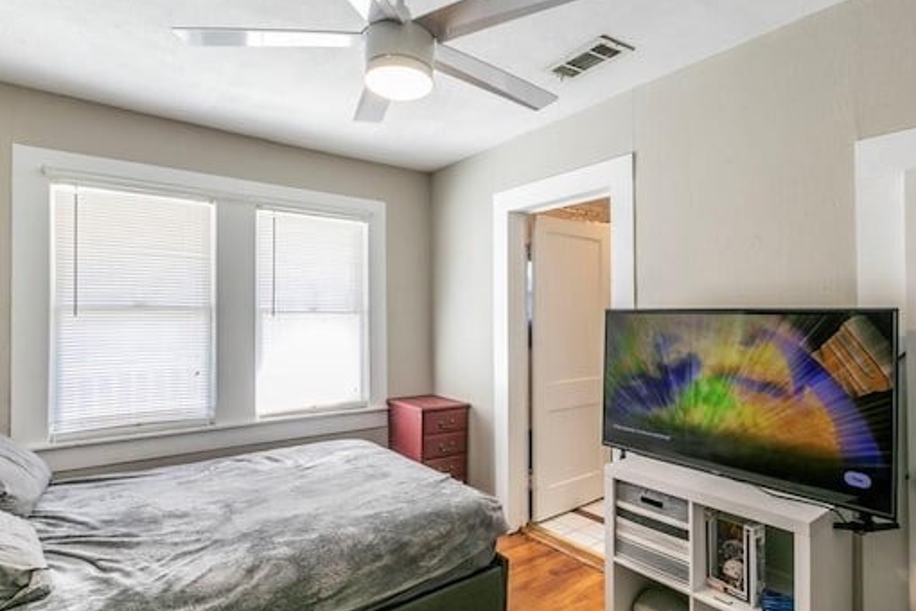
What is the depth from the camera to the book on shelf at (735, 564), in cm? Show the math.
Edges: (734, 515), (734, 598)
True size across the view ≈ 30.2 cm
Size in the image = 598 − 515 = 83 px
Focal length ≈ 510 px
Depth = focal length × true size ÷ size in the image = 510 × 30.2 ÷ 83 = 185.6 cm
